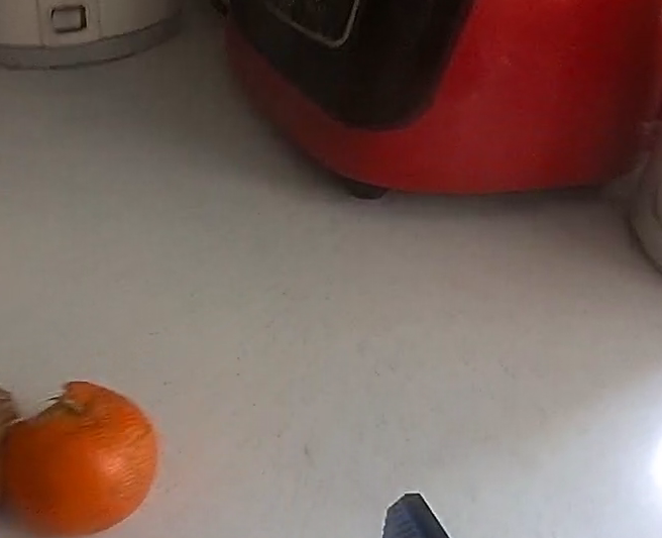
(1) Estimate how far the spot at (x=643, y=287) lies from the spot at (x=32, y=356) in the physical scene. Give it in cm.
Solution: 25.9 cm
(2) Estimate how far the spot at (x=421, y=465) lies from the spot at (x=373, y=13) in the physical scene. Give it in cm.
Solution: 16.3 cm
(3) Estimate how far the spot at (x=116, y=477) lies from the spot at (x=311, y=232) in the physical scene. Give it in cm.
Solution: 13.8 cm
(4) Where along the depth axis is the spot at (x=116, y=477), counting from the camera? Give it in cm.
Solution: 13.7 cm
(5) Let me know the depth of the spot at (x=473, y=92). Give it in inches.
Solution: 9.3 in
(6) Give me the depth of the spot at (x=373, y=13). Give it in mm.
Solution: 227 mm
